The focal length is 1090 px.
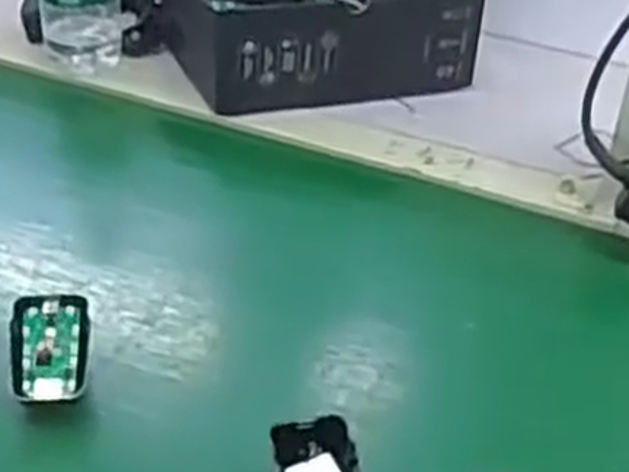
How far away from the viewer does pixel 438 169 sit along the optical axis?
85.4 cm

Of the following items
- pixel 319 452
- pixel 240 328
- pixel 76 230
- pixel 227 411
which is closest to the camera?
pixel 319 452

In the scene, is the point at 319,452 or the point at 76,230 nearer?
the point at 319,452

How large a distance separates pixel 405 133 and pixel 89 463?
0.42 metres

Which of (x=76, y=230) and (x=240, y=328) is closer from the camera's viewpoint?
(x=240, y=328)

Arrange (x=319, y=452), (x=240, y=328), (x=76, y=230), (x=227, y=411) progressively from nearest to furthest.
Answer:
(x=319, y=452), (x=227, y=411), (x=240, y=328), (x=76, y=230)

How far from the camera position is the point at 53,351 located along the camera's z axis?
0.63 metres

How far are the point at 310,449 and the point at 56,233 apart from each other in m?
0.29

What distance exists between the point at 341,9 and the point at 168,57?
18.6 centimetres

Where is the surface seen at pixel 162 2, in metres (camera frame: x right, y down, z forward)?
(-0.135, -0.207, 0.980)

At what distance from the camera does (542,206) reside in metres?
0.82

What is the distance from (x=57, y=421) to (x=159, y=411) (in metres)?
0.06

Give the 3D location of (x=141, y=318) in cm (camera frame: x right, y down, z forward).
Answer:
(-11.0, 5.2, 69.3)

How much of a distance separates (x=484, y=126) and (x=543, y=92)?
81 mm

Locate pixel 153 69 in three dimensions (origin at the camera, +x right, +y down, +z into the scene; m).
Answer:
(-0.144, -0.148, 0.983)

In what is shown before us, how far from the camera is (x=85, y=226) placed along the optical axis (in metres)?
0.80

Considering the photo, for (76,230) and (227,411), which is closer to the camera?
(227,411)

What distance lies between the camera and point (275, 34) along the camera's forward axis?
87.4cm

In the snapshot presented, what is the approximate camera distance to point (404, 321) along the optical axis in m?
0.75

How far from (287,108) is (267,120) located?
0.072 ft

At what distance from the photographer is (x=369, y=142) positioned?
2.942ft

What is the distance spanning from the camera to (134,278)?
0.73 meters

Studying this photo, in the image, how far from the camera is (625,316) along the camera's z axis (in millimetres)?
771
